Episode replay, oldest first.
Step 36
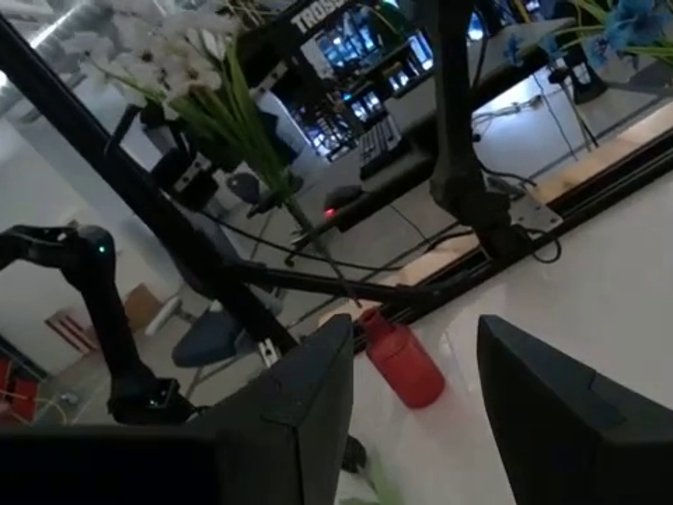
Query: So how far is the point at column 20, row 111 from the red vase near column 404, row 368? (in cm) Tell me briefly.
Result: approx 502.5 centimetres
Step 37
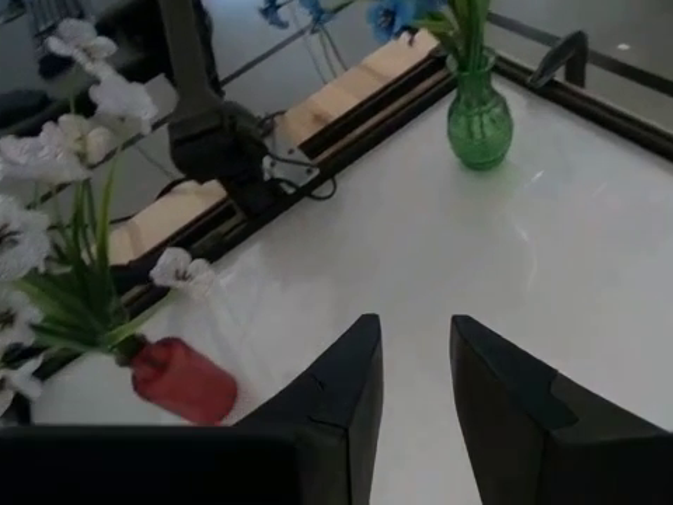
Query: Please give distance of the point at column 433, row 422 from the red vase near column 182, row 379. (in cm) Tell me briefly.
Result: About 22.4 centimetres.
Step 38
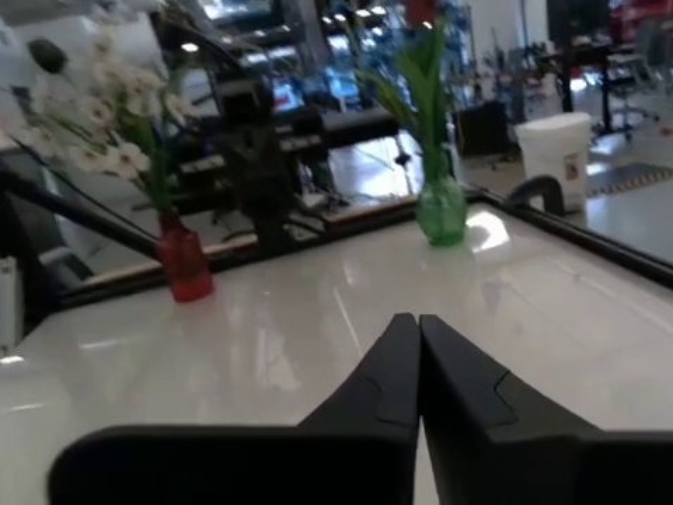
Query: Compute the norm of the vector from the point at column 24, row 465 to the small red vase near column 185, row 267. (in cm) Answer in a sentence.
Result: I'd say 29.7 centimetres.
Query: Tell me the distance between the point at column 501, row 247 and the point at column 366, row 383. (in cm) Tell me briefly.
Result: Looks like 55.7 centimetres.
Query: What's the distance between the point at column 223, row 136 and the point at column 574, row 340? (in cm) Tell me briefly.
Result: ~43.2 centimetres
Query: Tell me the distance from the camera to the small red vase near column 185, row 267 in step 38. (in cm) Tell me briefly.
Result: About 64.4 centimetres.
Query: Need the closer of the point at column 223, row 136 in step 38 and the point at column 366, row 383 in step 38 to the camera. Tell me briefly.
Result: The point at column 366, row 383 in step 38, I think.
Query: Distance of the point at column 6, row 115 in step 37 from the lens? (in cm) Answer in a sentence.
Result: It's roughly 87.3 centimetres from the lens.
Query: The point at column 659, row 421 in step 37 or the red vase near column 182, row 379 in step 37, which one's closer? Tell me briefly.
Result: The point at column 659, row 421 in step 37, I think.
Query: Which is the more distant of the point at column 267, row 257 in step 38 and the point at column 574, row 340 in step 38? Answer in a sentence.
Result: The point at column 267, row 257 in step 38 is more distant.
